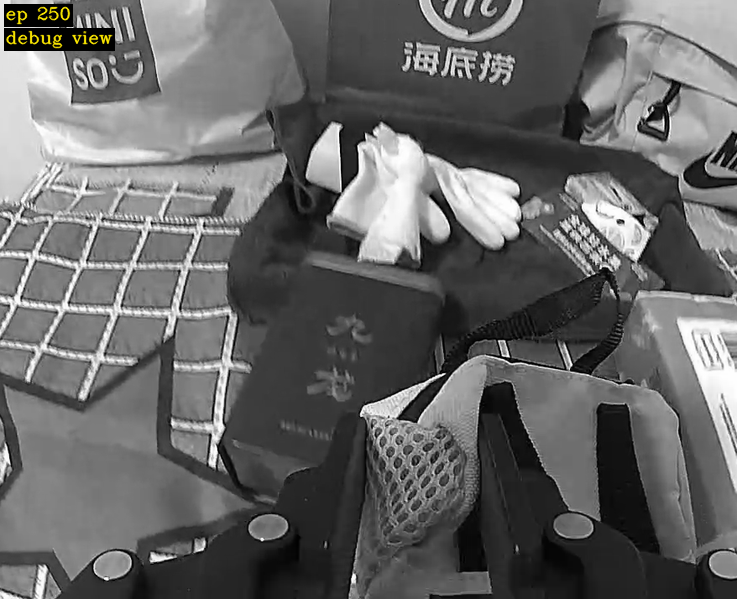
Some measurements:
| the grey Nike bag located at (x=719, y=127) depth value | 40.2 centimeters |
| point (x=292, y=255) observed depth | 31.0 centimeters |
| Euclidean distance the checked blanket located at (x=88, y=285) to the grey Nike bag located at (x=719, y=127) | 56.8 centimeters |
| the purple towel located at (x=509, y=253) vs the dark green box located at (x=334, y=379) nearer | The dark green box |
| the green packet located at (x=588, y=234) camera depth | 37.5 centimeters |
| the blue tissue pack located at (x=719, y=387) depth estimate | 23.8 centimeters |
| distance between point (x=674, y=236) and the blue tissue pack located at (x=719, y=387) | 18.8 centimeters |
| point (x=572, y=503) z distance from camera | 12.6 centimeters |
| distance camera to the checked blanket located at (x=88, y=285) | 32.3 centimeters |
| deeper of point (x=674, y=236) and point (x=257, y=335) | Point (x=674, y=236) |
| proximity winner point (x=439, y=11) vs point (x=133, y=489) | Point (x=133, y=489) |
